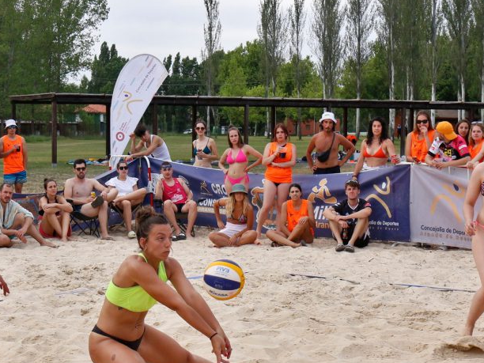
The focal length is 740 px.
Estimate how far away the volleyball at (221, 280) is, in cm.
511.3
